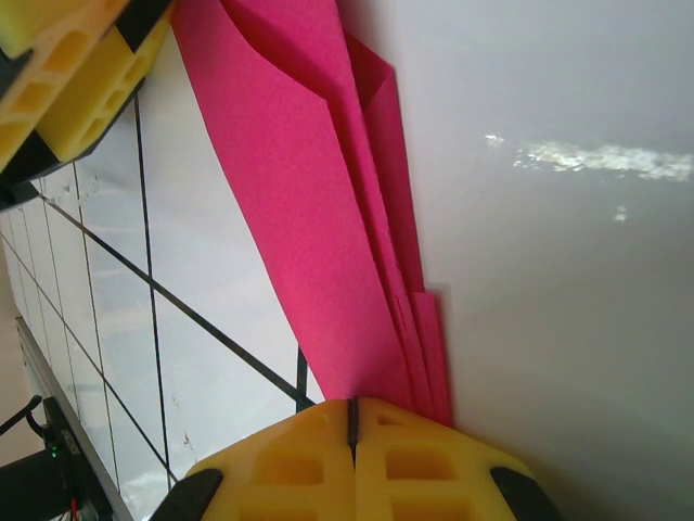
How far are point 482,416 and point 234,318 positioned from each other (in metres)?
0.082

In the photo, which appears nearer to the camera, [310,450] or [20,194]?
[310,450]

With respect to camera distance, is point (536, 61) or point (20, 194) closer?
point (536, 61)

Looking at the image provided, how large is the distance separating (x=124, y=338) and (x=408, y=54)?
0.212 m

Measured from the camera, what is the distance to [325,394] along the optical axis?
10.2cm

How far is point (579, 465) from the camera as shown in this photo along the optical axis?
62mm

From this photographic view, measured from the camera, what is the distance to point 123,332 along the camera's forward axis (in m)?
0.223

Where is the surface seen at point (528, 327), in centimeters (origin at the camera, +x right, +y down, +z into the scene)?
(2.7, 0.9, 6.4)

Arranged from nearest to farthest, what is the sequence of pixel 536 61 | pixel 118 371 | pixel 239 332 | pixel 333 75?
pixel 536 61 < pixel 333 75 < pixel 239 332 < pixel 118 371

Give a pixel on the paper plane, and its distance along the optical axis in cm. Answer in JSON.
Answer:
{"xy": [315, 197], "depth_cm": 8.8}

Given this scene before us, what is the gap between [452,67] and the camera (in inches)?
2.55

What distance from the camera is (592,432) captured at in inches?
2.37

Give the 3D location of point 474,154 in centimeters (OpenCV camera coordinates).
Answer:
(1.9, -1.7, 6.5)

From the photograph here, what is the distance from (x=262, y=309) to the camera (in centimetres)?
11.8

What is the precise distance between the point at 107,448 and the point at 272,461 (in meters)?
0.311

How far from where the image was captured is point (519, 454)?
0.069 metres

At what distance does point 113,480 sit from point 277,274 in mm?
313

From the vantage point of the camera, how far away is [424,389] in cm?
7.9
